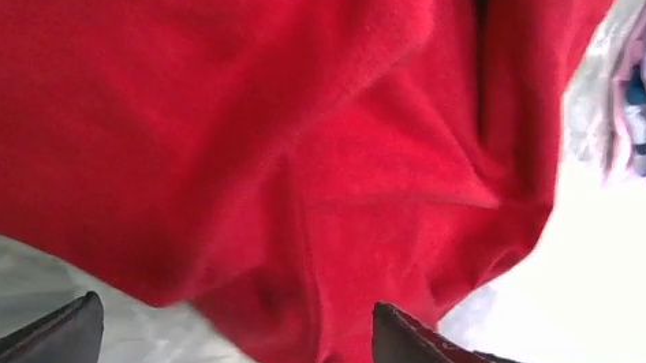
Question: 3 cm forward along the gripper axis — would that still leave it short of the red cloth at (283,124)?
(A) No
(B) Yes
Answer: B

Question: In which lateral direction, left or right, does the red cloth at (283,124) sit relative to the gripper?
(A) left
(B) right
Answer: B

